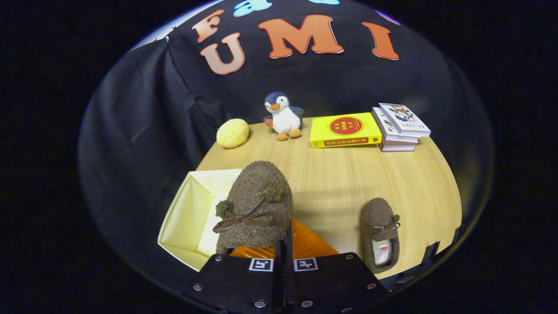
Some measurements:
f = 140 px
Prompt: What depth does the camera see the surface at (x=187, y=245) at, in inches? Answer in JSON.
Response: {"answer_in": 10.9}

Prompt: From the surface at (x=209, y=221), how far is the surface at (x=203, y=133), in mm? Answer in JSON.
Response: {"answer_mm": 930}

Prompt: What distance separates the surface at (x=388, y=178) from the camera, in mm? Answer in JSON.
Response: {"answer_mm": 354}

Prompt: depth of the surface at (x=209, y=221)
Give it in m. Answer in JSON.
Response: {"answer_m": 0.390}

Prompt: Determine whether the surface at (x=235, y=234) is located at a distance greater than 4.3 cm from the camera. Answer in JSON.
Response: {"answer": true}

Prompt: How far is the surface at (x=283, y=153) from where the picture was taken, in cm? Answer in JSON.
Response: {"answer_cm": 55.7}

